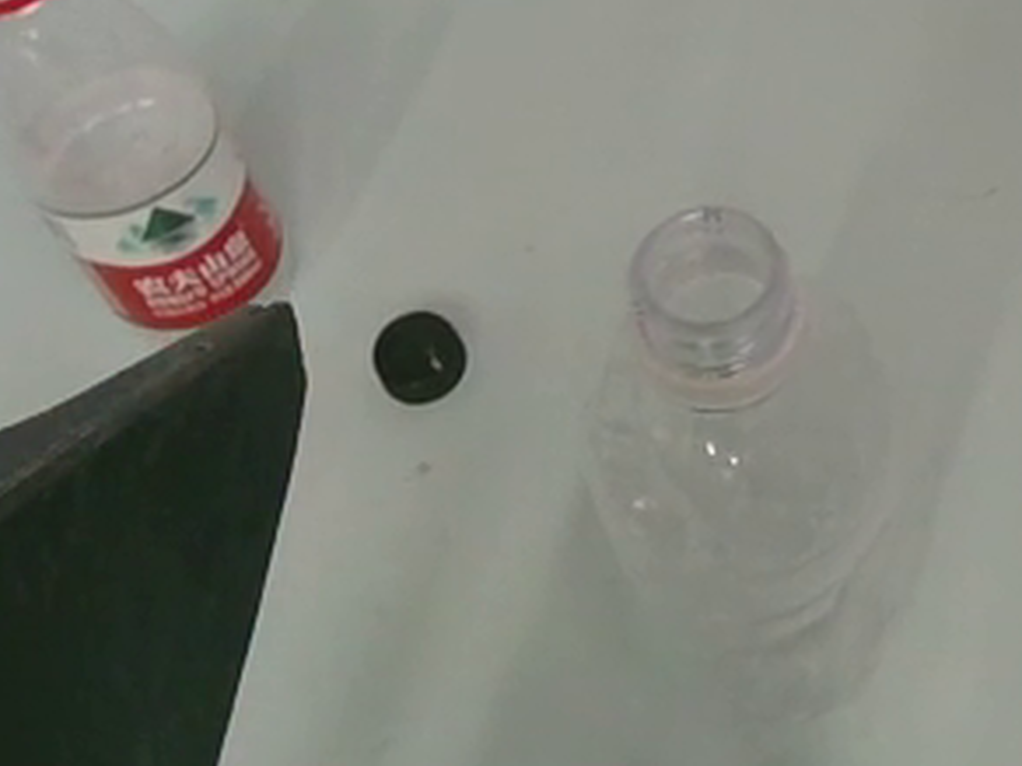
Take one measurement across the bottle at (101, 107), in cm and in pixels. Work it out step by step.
True size ≈ 5.5 cm
Edge pixels: (13, 154), (186, 63)
Apparent size = √((186 - 13)² + (154 - 63)²) = 195 px
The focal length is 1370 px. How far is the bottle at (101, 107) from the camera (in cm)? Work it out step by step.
Depth = focal length · true size / apparent size = 1370 · 5.5 / 195 = 38.6 cm
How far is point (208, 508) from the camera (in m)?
0.12
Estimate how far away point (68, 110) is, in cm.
38.5
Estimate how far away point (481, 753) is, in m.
0.39
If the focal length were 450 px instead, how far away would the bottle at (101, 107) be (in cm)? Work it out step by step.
Depth = focal length · true size / apparent size = 450 · 5.5 / 195 = 12.7 cm
